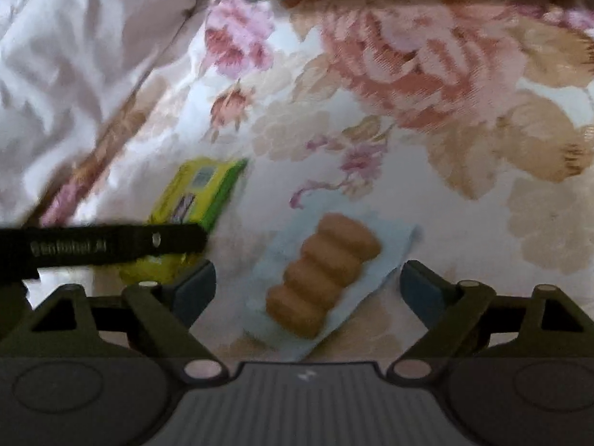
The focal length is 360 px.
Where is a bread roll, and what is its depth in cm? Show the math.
Pixel: (302, 276)
Edge pixels: (302, 297), (322, 270)
Span in the image = sqrt((322 - 302)**2 + (297 - 270)**2) = 34 px
Real span ~ 1.6 cm
Distance = focal length * real span / span in the image = 360 * 1.6 / 34 = 16.9 cm
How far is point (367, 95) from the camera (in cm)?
23.1
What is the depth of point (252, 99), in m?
0.282
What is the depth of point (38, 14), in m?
0.244
